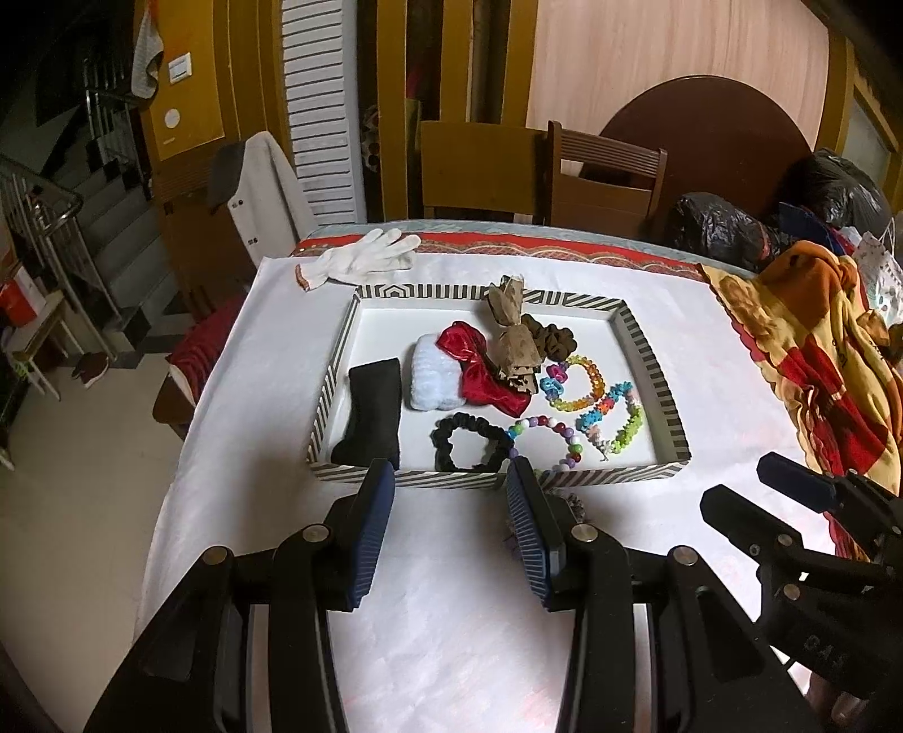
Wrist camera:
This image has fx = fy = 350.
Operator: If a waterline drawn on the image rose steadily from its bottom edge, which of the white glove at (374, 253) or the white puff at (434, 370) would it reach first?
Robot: The white puff.
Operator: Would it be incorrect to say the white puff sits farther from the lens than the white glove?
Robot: Yes.
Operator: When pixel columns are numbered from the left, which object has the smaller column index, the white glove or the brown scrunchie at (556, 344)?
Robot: The white glove.
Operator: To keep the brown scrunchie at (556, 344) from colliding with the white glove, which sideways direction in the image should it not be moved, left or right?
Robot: Left.
